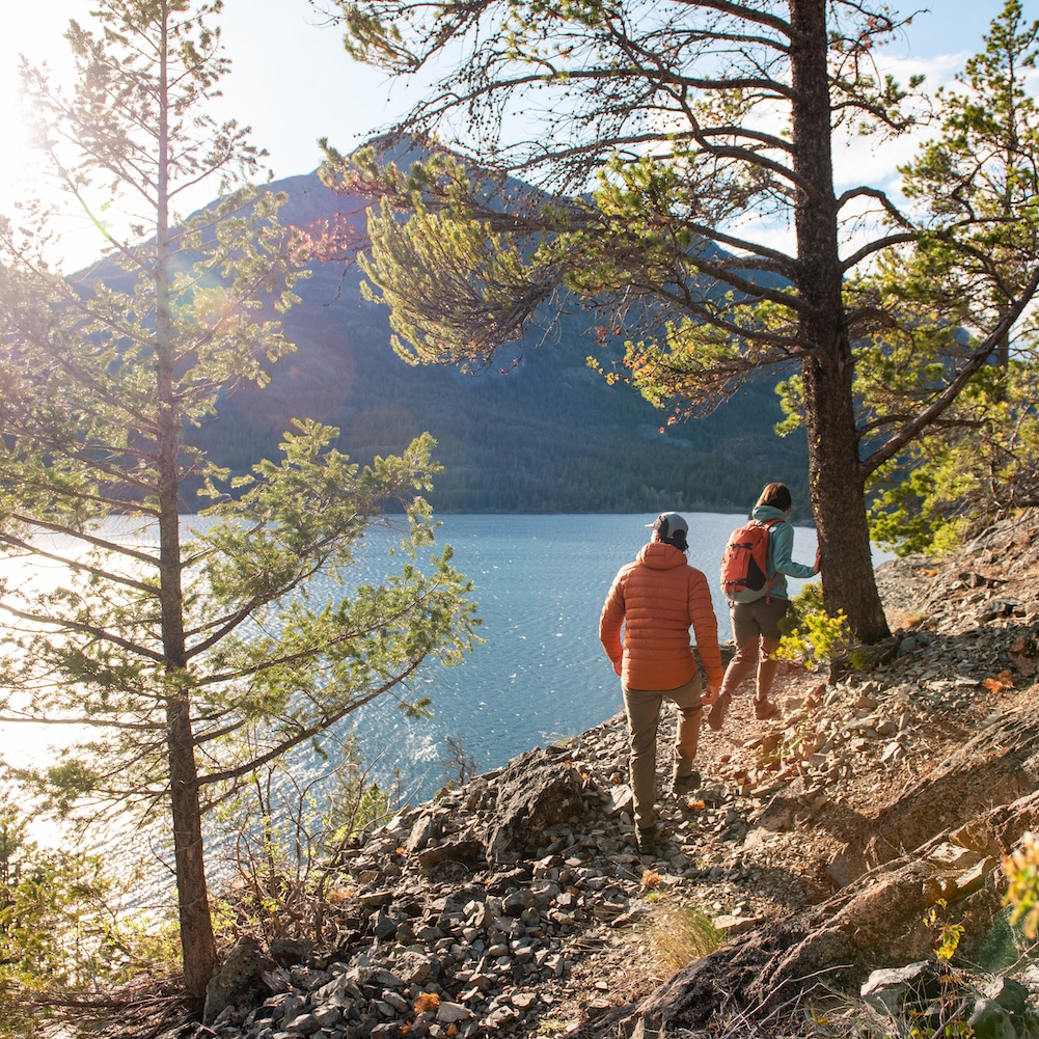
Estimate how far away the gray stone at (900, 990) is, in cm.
246.7
